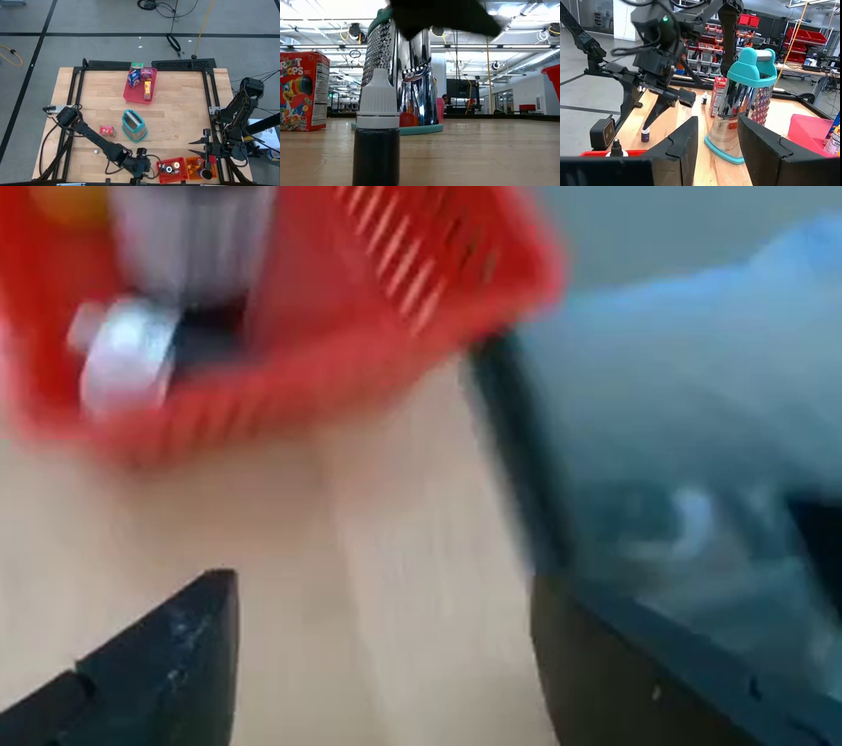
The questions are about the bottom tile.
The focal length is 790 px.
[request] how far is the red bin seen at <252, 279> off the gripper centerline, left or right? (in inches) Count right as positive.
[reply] -0.9
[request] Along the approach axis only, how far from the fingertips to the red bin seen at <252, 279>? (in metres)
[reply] 0.088
